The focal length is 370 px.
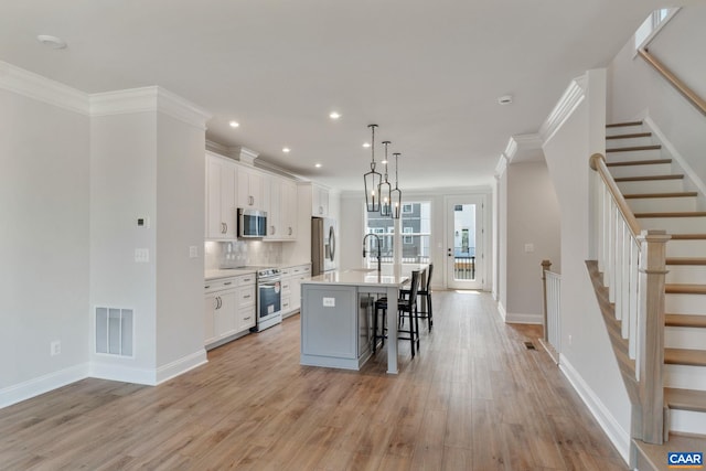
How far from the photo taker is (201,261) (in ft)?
13.1

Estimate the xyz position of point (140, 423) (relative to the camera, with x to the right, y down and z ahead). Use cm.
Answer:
(-155, 137, 273)

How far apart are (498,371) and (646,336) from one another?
6.16 ft

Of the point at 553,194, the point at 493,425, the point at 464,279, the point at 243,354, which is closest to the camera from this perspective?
the point at 493,425

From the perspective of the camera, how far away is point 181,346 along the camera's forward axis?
373cm

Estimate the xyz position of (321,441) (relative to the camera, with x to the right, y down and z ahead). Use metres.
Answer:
(-0.21, 1.37, 2.48)

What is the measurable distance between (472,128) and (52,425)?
4.87 m

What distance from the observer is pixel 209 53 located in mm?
2727

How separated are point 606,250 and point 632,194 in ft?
3.40

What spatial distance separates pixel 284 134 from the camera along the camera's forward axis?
15.6ft

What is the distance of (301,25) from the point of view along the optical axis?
236 centimetres

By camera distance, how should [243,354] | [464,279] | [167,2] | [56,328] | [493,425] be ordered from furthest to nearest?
[464,279] → [243,354] → [56,328] → [493,425] → [167,2]

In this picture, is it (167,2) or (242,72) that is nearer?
(167,2)

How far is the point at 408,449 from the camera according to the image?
2387mm

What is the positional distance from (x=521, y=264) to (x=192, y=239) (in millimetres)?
4697

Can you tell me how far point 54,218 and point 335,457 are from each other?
123 inches

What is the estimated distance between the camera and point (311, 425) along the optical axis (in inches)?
106

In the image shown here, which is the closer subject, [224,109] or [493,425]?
[493,425]

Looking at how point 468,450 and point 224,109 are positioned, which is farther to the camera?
point 224,109

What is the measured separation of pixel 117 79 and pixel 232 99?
94cm

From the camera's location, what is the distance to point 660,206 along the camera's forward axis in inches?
131

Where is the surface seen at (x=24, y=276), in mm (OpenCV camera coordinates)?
(-2701, 336, 3072)

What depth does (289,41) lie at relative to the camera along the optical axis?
254 cm
